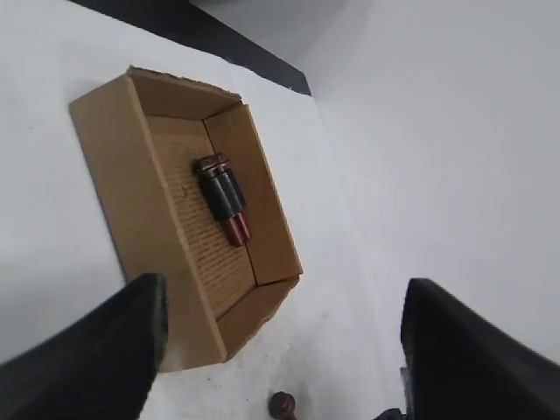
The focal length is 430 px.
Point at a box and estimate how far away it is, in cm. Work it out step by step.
Position in the image: (99, 151)
Opposite edges: (145, 69), (240, 349)
Size in the image = sqrt((240 - 145)^2 + (349 - 69)^2) = 296 px
True size ≈ 16.3 cm
Depth = focal length * true size / size in the image = 430 * 16.3 / 296 = 23.7 cm
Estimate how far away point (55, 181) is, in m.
0.21
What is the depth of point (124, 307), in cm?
9.4
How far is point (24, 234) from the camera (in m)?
0.19
